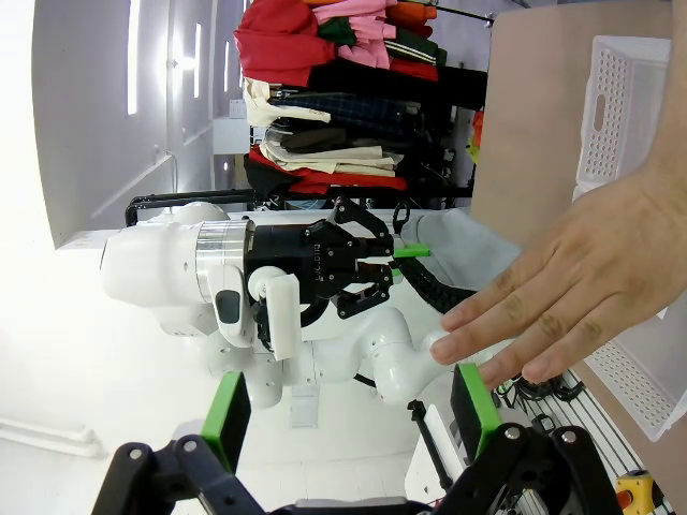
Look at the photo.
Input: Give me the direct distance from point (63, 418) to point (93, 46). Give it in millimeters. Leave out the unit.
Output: 2635
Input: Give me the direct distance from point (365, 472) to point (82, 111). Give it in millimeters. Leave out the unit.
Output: 3195
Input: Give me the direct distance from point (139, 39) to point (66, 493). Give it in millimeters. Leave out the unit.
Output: 3677
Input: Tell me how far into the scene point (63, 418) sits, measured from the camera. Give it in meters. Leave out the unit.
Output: 2.220
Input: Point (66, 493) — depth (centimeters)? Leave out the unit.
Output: 199.6
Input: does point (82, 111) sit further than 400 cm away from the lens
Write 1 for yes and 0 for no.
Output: 0
